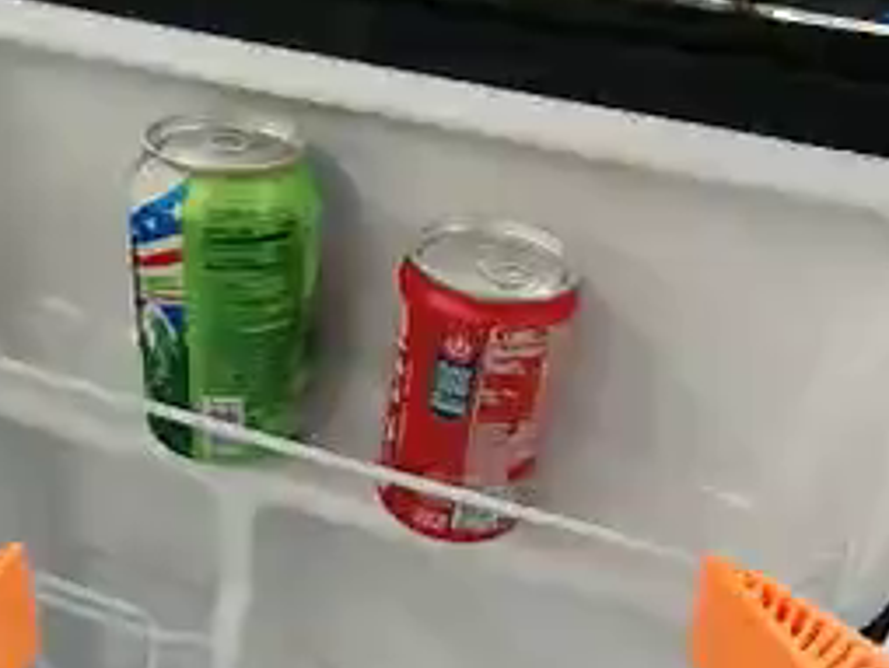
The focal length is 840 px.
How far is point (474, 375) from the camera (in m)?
0.255
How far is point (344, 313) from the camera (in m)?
0.327
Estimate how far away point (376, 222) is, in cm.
30.6
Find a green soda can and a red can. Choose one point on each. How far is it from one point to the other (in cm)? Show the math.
Green soda can: at (222, 222), depth ≈ 25.7 cm
Red can: at (488, 285), depth ≈ 24.9 cm
Offset across the image ≈ 8.3 cm
Depth offset = 25.7 − 24.9 = 0.8 cm
Straight-line distance = √(offset across the image² + depth offset²) = √(8.3² + 0.8²) = 8.3 cm
